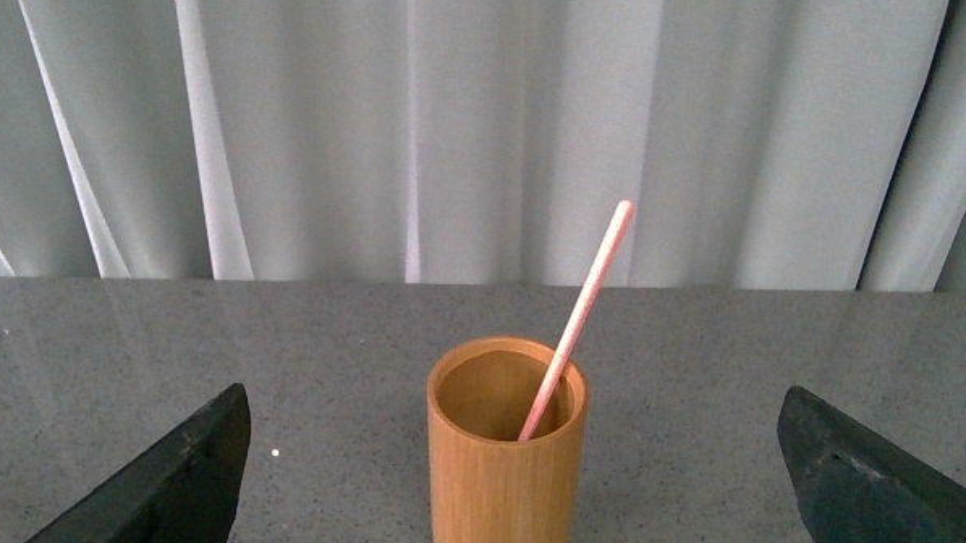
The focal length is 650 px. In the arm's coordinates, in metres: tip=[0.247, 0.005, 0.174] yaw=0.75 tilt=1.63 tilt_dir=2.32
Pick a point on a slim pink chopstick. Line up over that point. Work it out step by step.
Slim pink chopstick: pixel (583, 314)
Where the gripper would land: below the picture
Gap right in the picture ~ 0.057 m
Gap up in the picture ~ 0.194 m
Picture right, in the arm's axes = (cos(yaw), sin(yaw)) = (cos(0.75), sin(0.75)) = (0.732, 0.682)
Picture up, in the arm's axes = (-sin(yaw), cos(yaw)) = (-0.682, 0.732)
Move = gap right * picture right + gap up * picture up = 0.057 * (0.732, 0.682) + 0.194 * (-0.682, 0.732) = (-0.091, 0.181) m
Target = tip + move = (0.247, 0.005) + (-0.091, 0.181) = (0.156, 0.186) m
Distance to move = sqrt((-0.091)**2 + 0.181**2) = 0.203 m
Lined up already (within 0.02 m)? 0.203 >= 0.02, so no
